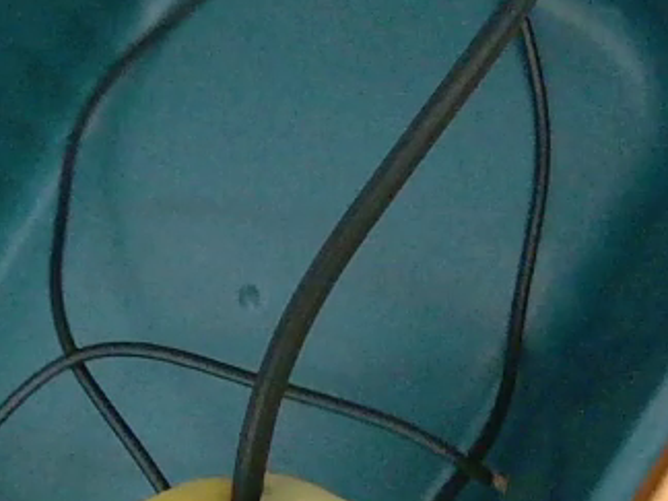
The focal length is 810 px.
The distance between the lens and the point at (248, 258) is 210 mm.
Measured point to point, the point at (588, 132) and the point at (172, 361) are 118 mm apart.
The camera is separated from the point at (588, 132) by 204 mm.
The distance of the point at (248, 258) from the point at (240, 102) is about 42 mm.
